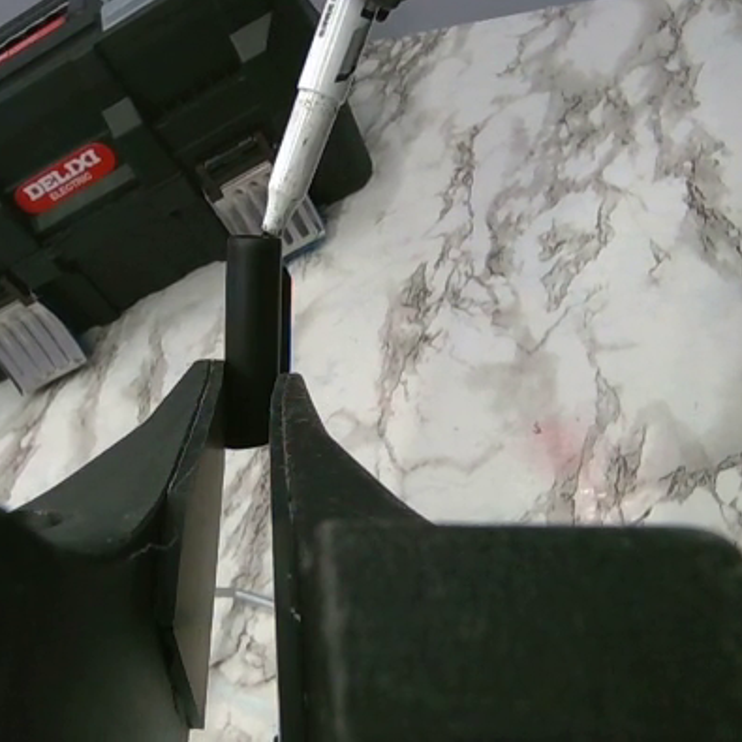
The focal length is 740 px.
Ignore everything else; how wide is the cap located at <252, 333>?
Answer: Around 12 mm
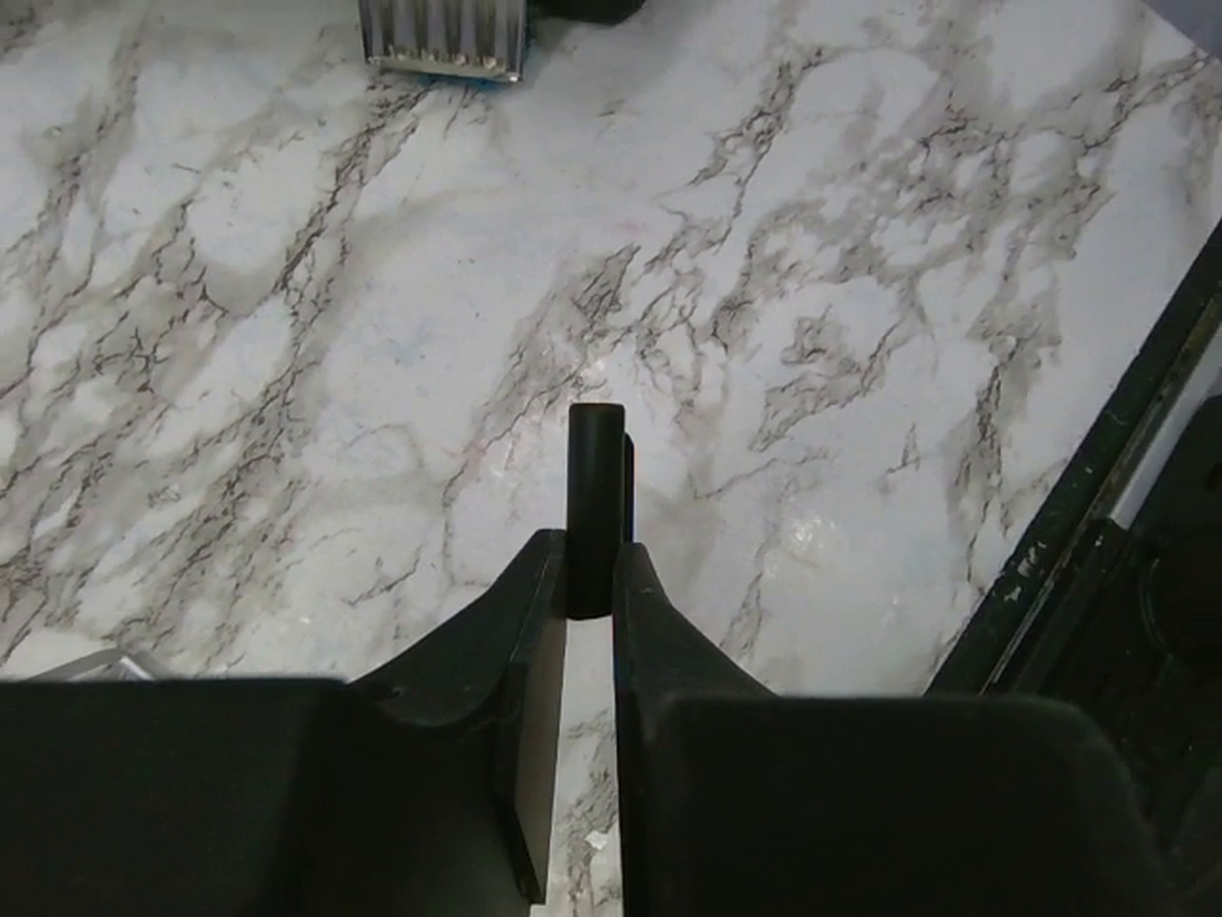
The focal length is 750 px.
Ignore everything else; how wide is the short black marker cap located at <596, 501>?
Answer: Around 12 mm
